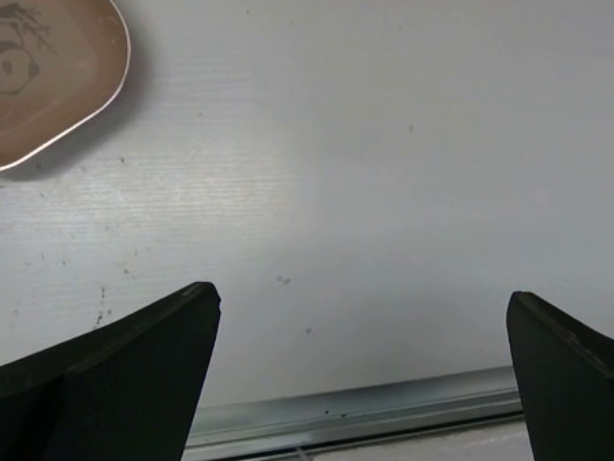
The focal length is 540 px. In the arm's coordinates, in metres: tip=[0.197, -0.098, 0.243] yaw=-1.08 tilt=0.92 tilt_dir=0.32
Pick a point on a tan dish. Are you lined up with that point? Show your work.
Tan dish: pixel (36, 37)
Going straight down, the gripper lands at: (298, 266)
Gap right in the picture ≈ -0.170 m
Gap up in the picture ≈ 0.145 m
Picture right, in the arm's axes = (cos(yaw), sin(yaw)) = (cos(-1.08), sin(-1.08)) = (0.471, -0.882)
Picture up, in the arm's axes = (-sin(yaw), cos(yaw)) = (0.882, 0.471)
Move = gap right × picture right + gap up × picture up = -0.170 × (0.471, -0.882) + 0.145 × (0.882, 0.471) = (0.048, 0.218) m
New position = tip + move = (0.197, -0.098) + (0.048, 0.218) = (0.245, 0.120) m
Distance to move = √(0.048² + 0.218²) = 0.223 m
Lined up (within 0.02 m)? 0.223 ≥ 0.02, so no
